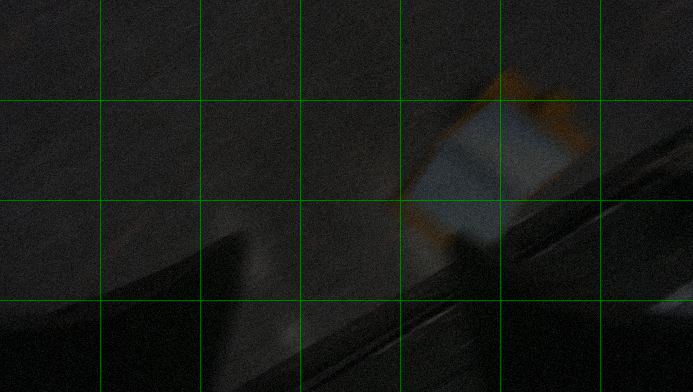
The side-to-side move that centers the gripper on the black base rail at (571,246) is 220 millimeters to the right.
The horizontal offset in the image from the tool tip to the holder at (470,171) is 110 millimeters to the right.
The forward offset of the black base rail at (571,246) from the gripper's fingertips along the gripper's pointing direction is 103 millimeters.
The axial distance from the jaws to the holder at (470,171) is 141 millimeters.
